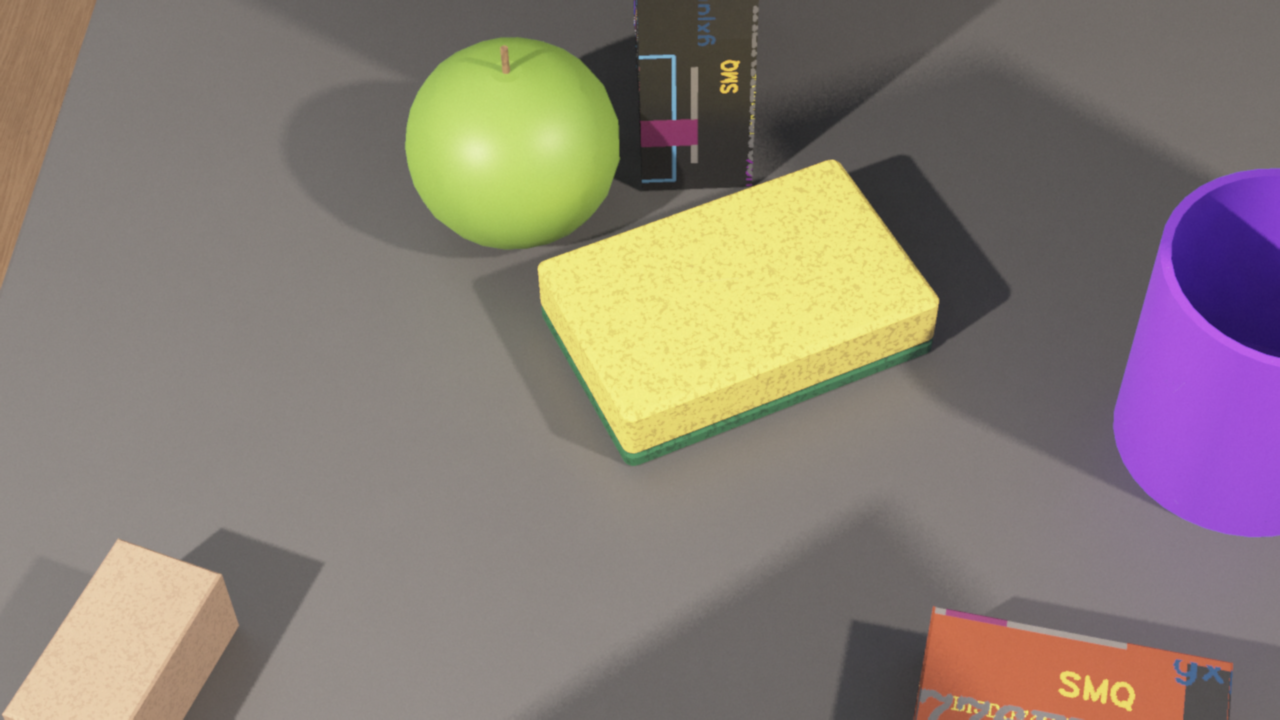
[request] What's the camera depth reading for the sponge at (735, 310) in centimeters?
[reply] 64.2
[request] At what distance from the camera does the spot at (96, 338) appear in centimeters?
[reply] 67.3
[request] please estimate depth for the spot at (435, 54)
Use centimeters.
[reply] 75.6
